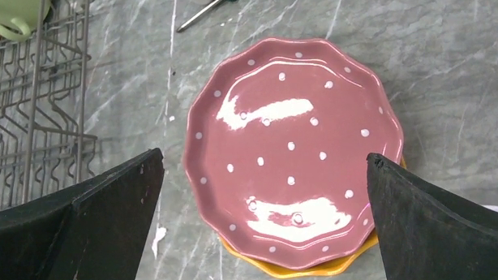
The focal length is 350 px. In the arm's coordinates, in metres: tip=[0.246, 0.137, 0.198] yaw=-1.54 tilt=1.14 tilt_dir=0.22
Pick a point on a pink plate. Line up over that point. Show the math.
Pink plate: at (291, 117)
Spot straight below the gripper: (344, 179)
Gap right in the image ≈ -0.042 m
Gap up in the image ≈ 0.054 m
Image right, in the arm's axes = (cos(yaw), sin(yaw)) = (cos(-1.54), sin(-1.54)) = (0.031, -1.000)
Image up, in the arm's axes = (-sin(yaw), cos(yaw)) = (1.000, 0.031)
Move = gap right × image right + gap up × image up = -0.042 × (0.031, -1.000) + 0.054 × (1.000, 0.031) = (0.053, 0.044) m
New position = tip + move = (0.246, 0.137) + (0.053, 0.044) = (0.299, 0.181) m
Length of the move = √(0.053² + 0.044²) = 0.069 m
Lined up already (within 0.02 m)? 0.069 ≥ 0.02, so no
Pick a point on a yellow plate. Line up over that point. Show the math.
Yellow plate: at (332, 267)
Spot straight below the gripper: (344, 179)
Gap right in the image ≈ -0.013 m
Gap up in the image ≈ -0.071 m
Image right, in the arm's axes = (cos(yaw), sin(yaw)) = (cos(-1.54), sin(-1.54)) = (0.031, -1.000)
Image up, in the arm's axes = (-sin(yaw), cos(yaw)) = (1.000, 0.031)
Move = gap right × image right + gap up × image up = -0.013 × (0.031, -1.000) + (-0.071) × (1.000, 0.031) = (-0.071, 0.011) m
New position = tip + move = (0.246, 0.137) + (-0.071, 0.011) = (0.175, 0.148) m
Length of the move = √((-0.071)² + 0.011²) = 0.072 m
Lined up already (within 0.02 m)? 0.072 ≥ 0.02, so no
